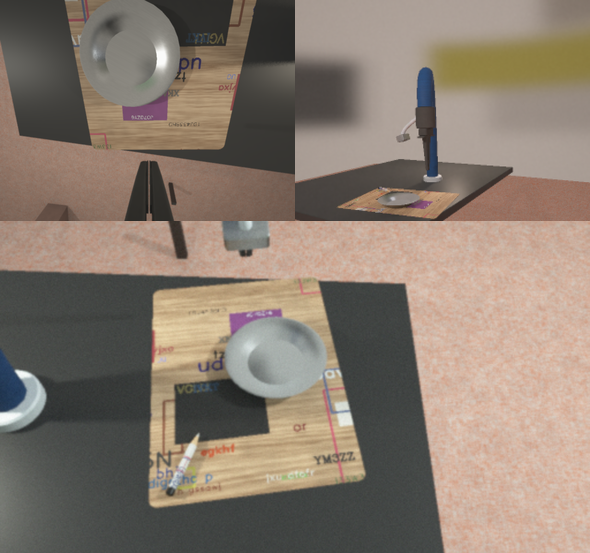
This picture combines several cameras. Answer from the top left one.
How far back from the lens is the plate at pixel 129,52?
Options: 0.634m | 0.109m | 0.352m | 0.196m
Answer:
0.196m
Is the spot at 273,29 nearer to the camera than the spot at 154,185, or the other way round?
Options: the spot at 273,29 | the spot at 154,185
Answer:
the spot at 154,185
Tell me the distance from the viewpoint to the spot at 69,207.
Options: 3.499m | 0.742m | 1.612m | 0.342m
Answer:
1.612m
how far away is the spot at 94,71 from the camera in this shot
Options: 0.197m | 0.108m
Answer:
0.197m
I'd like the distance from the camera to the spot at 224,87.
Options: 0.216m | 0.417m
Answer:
0.216m
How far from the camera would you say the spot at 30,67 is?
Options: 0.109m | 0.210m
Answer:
0.210m
